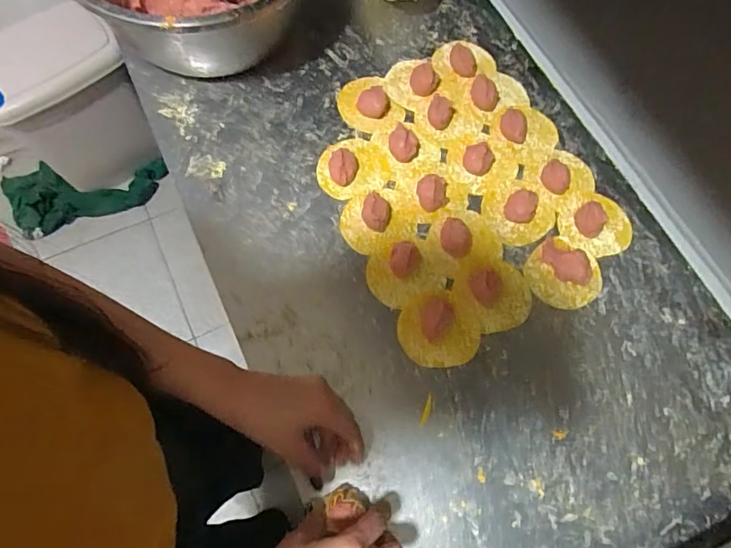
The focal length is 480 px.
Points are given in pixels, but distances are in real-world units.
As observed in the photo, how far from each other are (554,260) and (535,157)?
5.24 inches

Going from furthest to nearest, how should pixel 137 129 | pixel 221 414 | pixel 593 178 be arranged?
pixel 137 129 > pixel 593 178 > pixel 221 414

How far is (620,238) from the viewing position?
54.7 centimetres

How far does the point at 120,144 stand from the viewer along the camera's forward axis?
1333mm

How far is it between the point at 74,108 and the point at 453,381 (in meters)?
1.16

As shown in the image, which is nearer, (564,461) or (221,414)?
(221,414)

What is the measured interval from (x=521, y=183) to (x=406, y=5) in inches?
11.39

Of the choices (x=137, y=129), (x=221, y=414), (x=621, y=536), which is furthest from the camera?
(x=137, y=129)

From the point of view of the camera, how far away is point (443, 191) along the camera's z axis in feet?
1.79

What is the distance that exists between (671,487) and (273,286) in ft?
1.41

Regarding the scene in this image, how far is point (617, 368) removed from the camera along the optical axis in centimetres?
49.9

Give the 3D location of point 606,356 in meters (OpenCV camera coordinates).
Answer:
(0.248, 0.085, 0.502)

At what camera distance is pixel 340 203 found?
55.4 cm

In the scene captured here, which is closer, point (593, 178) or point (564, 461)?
point (564, 461)

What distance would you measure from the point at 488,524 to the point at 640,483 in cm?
15.1

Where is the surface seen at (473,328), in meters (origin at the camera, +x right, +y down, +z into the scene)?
(0.111, 0.057, 0.503)

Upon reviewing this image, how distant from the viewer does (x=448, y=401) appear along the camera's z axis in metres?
0.48

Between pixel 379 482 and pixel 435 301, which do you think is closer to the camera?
pixel 379 482

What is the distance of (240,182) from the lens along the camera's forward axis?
558 mm

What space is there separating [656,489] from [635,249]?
0.811ft

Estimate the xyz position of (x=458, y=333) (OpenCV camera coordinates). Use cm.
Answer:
(9.6, 6.2, 50.1)

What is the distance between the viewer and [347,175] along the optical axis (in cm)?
55.4

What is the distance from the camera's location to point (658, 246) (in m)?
0.55
